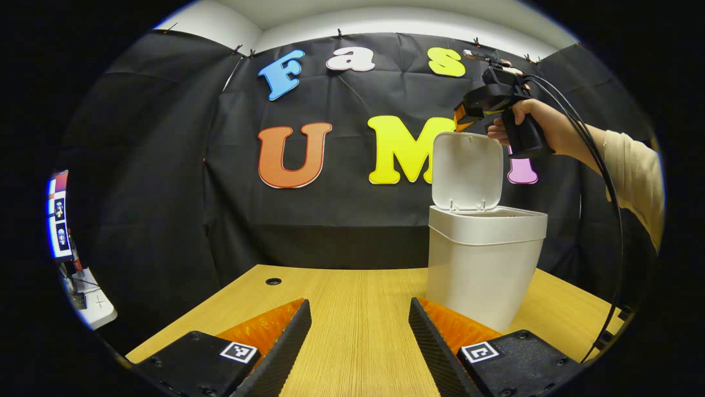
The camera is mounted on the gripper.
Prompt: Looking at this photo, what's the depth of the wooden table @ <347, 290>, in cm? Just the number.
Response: 51.1

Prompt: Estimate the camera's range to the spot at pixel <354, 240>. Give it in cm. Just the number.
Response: 67.1

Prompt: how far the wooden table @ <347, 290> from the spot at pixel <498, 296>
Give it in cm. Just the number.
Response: 38.9

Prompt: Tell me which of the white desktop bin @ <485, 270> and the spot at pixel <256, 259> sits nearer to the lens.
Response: white desktop bin @ <485, 270>

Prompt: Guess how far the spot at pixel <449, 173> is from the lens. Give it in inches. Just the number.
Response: 16.2

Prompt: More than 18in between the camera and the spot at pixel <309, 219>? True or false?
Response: True

